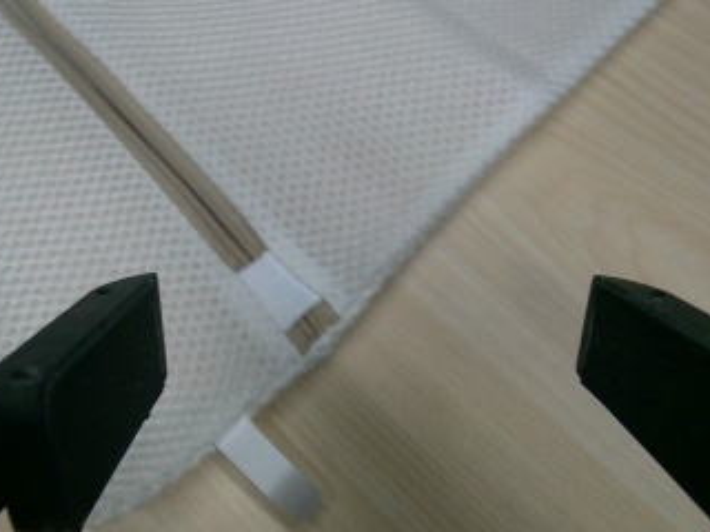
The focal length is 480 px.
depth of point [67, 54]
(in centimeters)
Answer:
Maybe 17.0cm.
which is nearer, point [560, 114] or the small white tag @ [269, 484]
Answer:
I'd say the small white tag @ [269, 484].
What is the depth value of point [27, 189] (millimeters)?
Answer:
Depth: 153mm.
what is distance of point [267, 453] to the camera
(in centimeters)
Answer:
Maybe 13.5cm.
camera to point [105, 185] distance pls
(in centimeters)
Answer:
Around 15.5cm.
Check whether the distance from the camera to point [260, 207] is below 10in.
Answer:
Yes.
